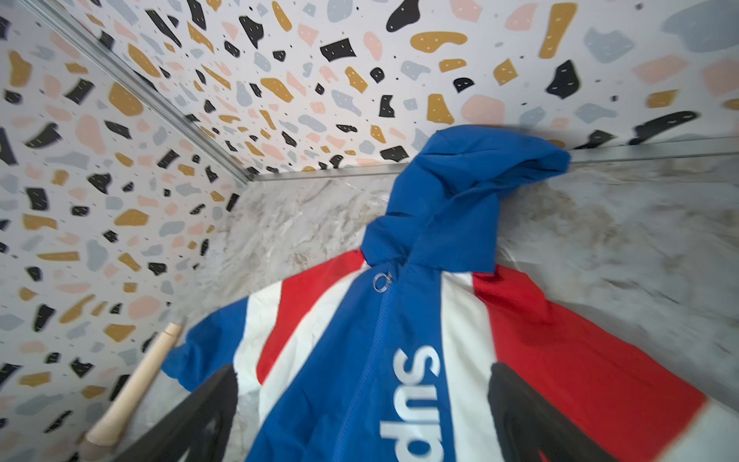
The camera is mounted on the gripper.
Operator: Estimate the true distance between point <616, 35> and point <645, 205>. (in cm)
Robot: 16.0 cm
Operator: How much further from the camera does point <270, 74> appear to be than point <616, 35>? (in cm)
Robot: 20.3 cm
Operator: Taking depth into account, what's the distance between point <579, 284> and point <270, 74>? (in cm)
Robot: 52.6 cm
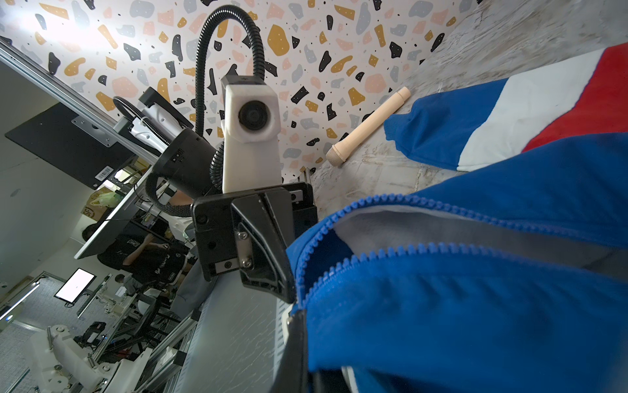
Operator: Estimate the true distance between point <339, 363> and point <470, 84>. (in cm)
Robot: 46.5 cm
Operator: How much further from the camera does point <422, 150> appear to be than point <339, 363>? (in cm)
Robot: 27.8 cm
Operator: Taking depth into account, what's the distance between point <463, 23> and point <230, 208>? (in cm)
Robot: 67.4 cm
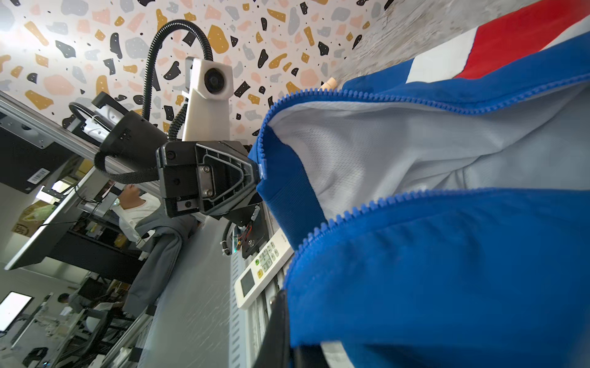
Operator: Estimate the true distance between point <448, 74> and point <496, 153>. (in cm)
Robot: 16.3 cm
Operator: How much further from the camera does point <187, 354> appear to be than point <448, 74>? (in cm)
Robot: 10.4 cm
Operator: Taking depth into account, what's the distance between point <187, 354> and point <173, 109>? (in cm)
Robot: 60.4 cm
